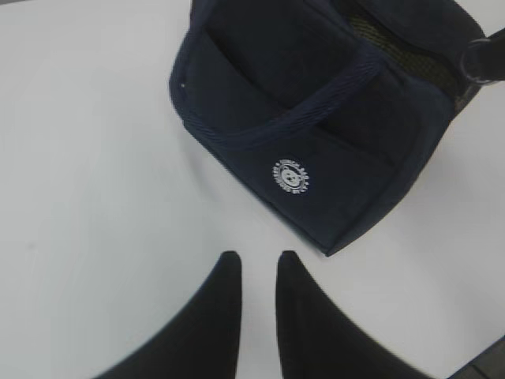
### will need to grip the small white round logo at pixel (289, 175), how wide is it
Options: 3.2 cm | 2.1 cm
3.2 cm

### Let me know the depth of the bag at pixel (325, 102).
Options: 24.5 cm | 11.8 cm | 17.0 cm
24.5 cm

